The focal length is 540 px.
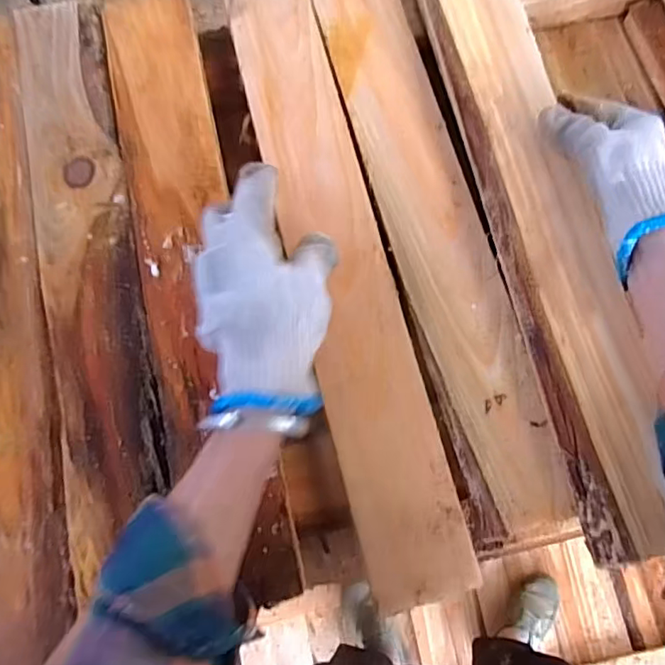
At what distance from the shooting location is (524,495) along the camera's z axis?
35.0 centimetres

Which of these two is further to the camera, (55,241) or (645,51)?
(645,51)

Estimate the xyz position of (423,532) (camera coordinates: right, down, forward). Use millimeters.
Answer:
(60, 132, 347)

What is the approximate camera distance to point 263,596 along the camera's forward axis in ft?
1.122

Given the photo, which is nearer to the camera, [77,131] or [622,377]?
[622,377]

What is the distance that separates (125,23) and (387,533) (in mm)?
459

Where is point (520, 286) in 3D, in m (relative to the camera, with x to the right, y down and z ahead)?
(0.131, -0.032, 0.371)

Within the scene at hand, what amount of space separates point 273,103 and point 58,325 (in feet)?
0.770

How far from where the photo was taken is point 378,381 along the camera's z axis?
37.8cm

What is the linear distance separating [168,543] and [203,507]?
0.024 m

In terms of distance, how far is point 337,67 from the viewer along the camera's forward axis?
1.512ft

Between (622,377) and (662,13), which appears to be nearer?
(622,377)

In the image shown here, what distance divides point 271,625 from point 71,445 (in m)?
0.899

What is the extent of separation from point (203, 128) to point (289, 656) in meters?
1.049

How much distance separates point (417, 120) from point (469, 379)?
8.39 inches

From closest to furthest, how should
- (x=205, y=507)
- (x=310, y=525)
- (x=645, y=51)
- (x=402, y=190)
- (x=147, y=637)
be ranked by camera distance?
(x=147, y=637)
(x=205, y=507)
(x=310, y=525)
(x=402, y=190)
(x=645, y=51)

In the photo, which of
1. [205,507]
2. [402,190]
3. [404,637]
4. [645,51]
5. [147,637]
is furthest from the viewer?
[404,637]

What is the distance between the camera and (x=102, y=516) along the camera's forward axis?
0.368 meters

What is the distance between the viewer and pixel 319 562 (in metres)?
0.382

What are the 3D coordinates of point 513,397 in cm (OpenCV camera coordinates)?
(12.7, 4.6, 36.9)

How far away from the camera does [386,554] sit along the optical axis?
34.0 cm

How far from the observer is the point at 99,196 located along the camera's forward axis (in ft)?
1.444

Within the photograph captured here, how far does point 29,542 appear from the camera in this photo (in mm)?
366
